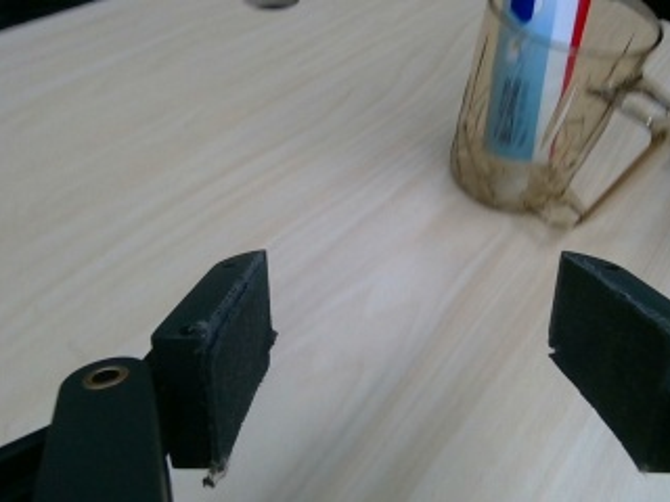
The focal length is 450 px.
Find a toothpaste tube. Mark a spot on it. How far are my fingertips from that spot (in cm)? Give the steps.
Where the fingertips would meet: pixel (414, 277), depth ≈ 11.2 cm
Toothpaste tube: pixel (534, 59), depth ≈ 19.6 cm
Ahead = object depth - fingertip depth = 19.6 - 11.2 = 8.4 cm
Right of the fingertips ≈ 6.1 cm
Down from the fingertips ≈ -8.9 cm
Total distance = √(ahead² + right² + down²) = √(8.4² + 6.1² + (-8.9)²) = 13.7 cm
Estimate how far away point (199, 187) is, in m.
0.252
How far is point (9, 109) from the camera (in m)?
0.279
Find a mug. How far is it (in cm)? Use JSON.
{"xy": [562, 51], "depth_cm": 18.9}
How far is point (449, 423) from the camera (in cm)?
18.6
